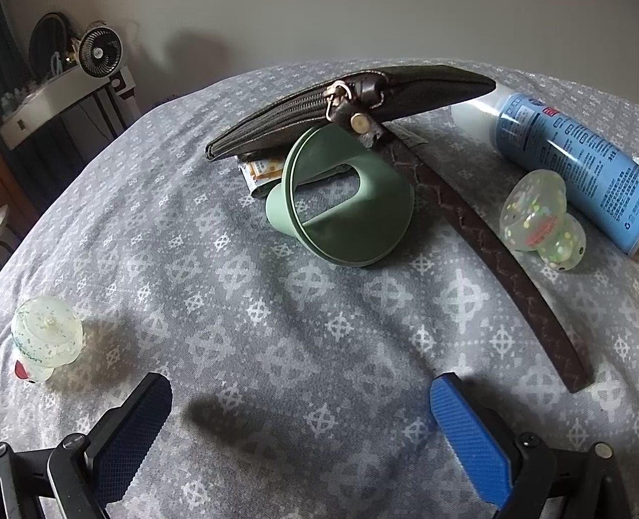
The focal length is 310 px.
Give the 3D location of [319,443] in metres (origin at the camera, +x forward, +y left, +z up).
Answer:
(0.107, -0.001, -0.072)

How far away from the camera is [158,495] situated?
0.09m

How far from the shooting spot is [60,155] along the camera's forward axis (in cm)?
131.3

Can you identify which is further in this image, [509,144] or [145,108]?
[145,108]

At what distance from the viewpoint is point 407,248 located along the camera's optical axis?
0.16 m

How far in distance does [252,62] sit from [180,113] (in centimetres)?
89.3

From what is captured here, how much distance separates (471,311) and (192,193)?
0.689 feet

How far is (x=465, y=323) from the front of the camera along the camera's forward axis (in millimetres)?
129

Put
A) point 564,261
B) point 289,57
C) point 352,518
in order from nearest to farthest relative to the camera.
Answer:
point 352,518 < point 564,261 < point 289,57

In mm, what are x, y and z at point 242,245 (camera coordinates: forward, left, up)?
(177, 45, 9)

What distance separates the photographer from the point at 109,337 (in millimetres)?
147

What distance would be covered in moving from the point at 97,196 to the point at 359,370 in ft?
1.13

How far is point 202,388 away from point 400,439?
0.09 metres

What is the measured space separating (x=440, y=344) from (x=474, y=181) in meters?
0.13

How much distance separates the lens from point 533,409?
3.81 inches

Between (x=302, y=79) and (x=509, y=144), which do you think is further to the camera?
(x=302, y=79)

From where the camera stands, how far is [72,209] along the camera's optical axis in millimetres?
296

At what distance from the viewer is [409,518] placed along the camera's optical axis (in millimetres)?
81

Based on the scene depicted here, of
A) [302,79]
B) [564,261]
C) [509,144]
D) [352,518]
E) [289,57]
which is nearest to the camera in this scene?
[352,518]

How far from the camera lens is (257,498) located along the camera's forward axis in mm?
94

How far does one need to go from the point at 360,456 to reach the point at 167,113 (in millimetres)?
565

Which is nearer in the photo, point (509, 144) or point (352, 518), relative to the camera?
point (352, 518)

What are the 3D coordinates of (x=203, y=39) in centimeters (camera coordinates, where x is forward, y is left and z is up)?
(102.9, 47.3, 96.2)
